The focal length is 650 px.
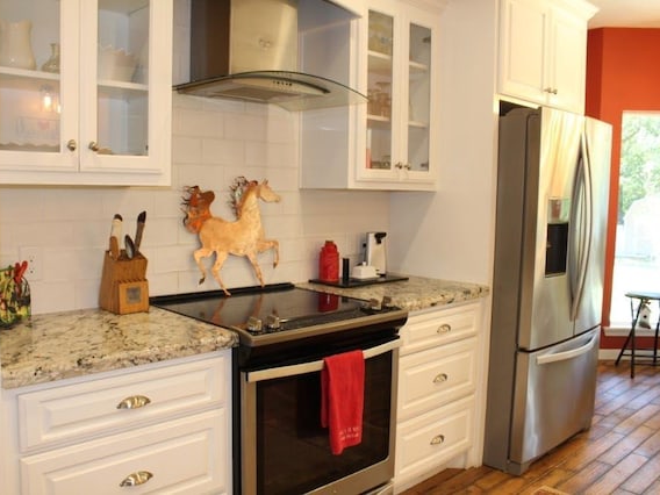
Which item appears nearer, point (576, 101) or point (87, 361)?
point (87, 361)

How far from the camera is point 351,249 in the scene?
11.4ft

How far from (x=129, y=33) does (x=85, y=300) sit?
0.98m

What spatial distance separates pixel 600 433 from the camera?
12.3ft

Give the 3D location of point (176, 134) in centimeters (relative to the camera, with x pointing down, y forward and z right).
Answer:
(-46, 264, -63)

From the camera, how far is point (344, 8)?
2.76m

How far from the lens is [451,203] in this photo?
3.35m

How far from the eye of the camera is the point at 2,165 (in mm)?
1870

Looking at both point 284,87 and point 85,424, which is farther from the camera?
point 284,87

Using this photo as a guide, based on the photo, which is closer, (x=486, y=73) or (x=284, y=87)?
(x=284, y=87)

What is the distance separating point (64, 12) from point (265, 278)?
1467mm

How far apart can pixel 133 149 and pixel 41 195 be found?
0.40 metres

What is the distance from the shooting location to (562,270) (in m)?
3.32

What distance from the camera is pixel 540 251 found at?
3124 millimetres

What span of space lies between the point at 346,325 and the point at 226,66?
3.53 feet

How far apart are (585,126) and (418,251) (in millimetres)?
1060

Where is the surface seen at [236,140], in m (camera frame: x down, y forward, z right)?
(-0.47, 2.85, -0.41)

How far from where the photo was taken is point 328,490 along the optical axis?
2407 mm

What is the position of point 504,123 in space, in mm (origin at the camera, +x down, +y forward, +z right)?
(-599, 3162, 846)

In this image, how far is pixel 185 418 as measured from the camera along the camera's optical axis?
201 cm

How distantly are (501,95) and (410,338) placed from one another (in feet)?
4.20

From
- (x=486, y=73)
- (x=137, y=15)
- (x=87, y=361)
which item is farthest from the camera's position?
(x=486, y=73)

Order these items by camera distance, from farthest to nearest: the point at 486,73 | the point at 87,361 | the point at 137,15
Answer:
the point at 486,73 > the point at 137,15 > the point at 87,361
